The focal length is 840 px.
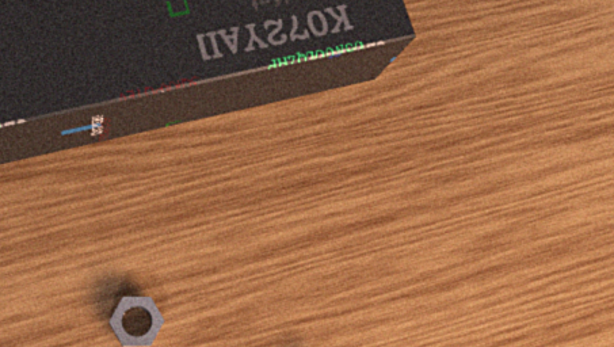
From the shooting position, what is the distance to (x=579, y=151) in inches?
13.62

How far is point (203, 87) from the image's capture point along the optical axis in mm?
272

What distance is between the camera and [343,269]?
0.31m

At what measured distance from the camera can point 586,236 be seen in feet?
1.11

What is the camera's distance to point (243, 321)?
0.30 metres

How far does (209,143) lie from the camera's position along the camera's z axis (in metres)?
0.31

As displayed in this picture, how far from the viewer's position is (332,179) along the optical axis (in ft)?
1.04

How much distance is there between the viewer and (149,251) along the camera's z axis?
293 millimetres
